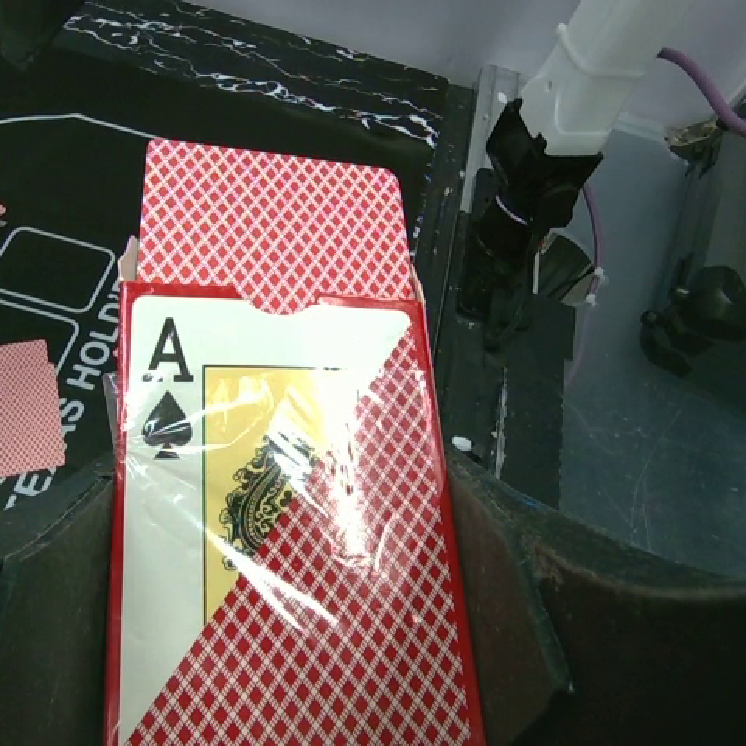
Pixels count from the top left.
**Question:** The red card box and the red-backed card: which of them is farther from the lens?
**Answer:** My answer is the red-backed card.

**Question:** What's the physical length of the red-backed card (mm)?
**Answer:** My estimate is 61 mm.

